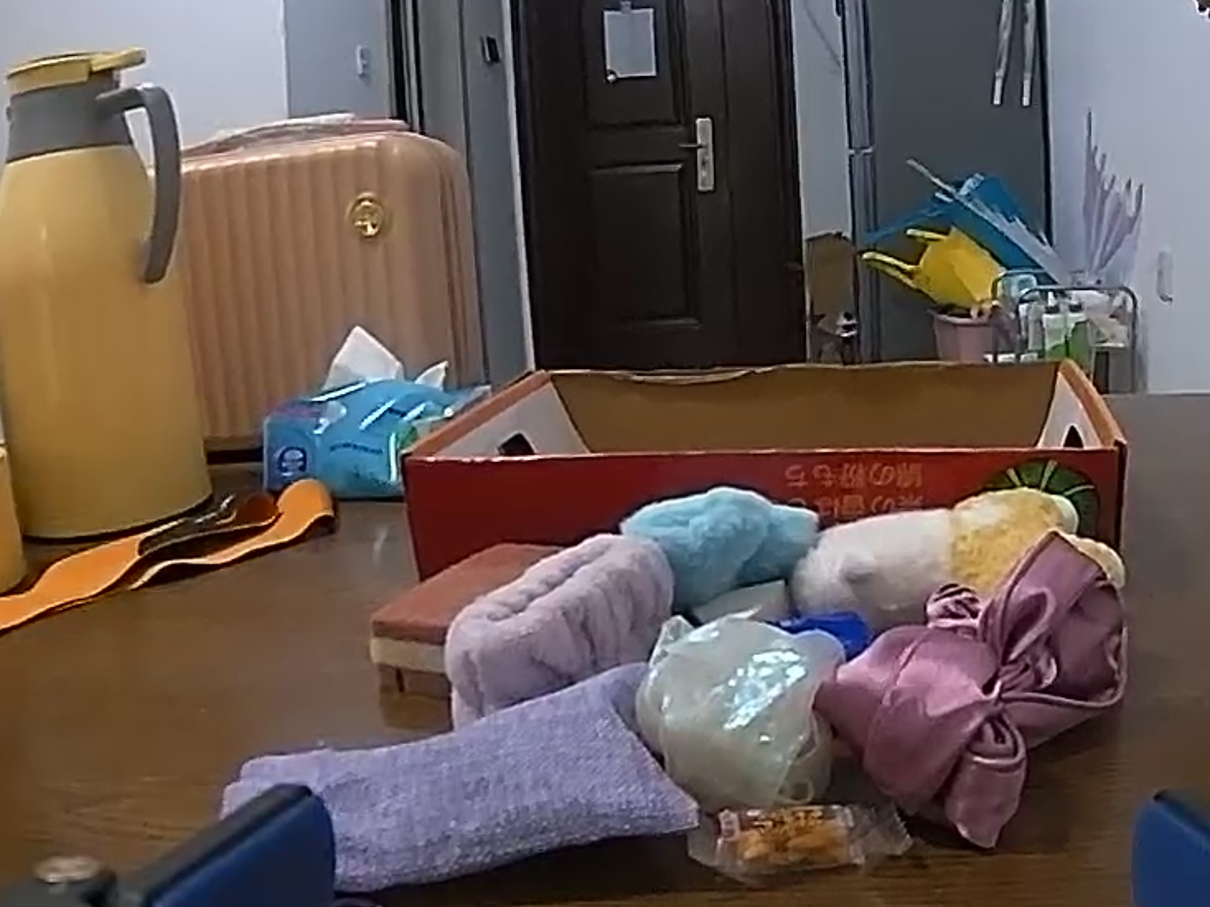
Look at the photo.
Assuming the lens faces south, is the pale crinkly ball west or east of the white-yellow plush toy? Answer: East
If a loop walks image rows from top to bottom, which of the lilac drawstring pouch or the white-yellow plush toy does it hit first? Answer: The white-yellow plush toy
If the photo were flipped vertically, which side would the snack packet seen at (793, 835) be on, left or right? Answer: Right
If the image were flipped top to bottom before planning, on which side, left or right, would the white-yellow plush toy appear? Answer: Right
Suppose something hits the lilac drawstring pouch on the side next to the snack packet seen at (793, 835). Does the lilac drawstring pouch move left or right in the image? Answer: Left
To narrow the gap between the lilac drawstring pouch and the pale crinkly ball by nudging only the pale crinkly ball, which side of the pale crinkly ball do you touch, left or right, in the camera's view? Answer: Right
